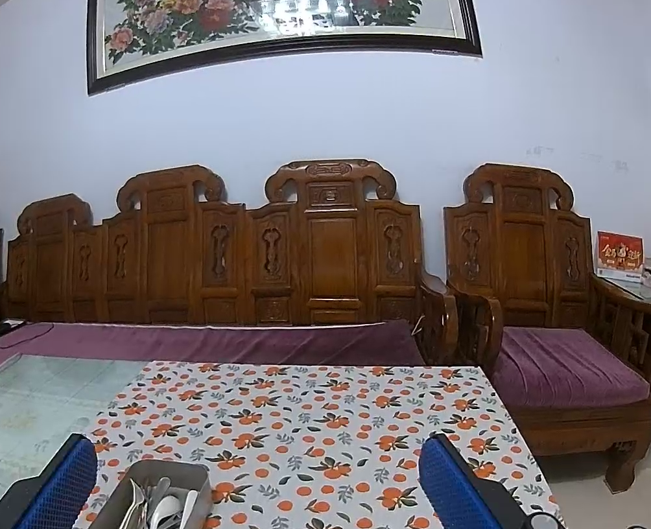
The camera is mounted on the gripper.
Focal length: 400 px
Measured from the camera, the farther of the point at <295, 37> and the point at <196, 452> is the point at <295, 37>.
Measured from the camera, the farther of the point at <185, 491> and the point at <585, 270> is the point at <585, 270>.
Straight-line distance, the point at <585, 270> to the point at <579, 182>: 0.4 m.
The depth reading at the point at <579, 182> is 1.5 m.
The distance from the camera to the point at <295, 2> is 1.5 m.
